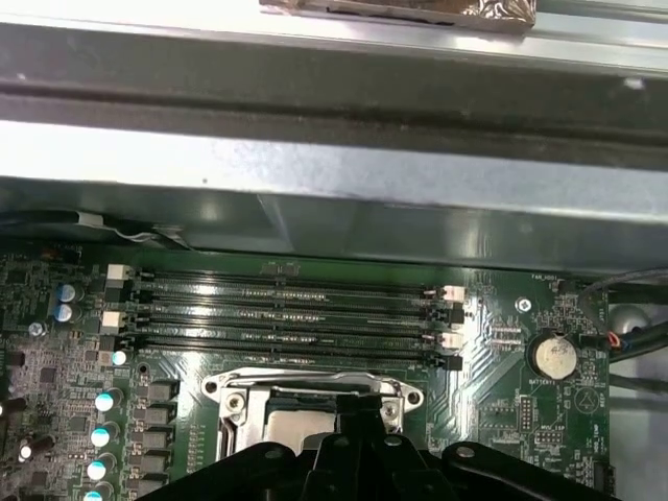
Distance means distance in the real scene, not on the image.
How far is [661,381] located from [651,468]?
0.044m

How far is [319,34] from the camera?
0.786 feet

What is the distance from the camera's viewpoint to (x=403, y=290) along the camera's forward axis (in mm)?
196

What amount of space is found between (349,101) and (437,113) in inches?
0.44

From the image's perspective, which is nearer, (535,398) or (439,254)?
(439,254)

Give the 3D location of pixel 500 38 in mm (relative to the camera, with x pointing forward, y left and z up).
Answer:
(243, -100, 129)

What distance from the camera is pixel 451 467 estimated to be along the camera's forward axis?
0.105 meters

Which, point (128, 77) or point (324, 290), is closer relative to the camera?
point (128, 77)

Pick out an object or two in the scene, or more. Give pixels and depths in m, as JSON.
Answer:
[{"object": "coin battery", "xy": [553, 356], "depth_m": 0.193}, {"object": "cpu", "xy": [287, 424], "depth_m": 0.183}]

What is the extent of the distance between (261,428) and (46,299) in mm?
117

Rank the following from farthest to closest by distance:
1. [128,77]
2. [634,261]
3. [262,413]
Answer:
[262,413] > [634,261] > [128,77]

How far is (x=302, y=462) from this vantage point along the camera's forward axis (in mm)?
108

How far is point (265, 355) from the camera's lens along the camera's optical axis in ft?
0.628

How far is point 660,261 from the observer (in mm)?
156

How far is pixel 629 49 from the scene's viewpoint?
9.76 inches

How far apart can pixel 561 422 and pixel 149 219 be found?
20.5cm

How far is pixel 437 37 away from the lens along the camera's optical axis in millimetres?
241

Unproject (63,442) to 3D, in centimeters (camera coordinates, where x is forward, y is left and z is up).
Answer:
(18.5, 12.1, -8.4)
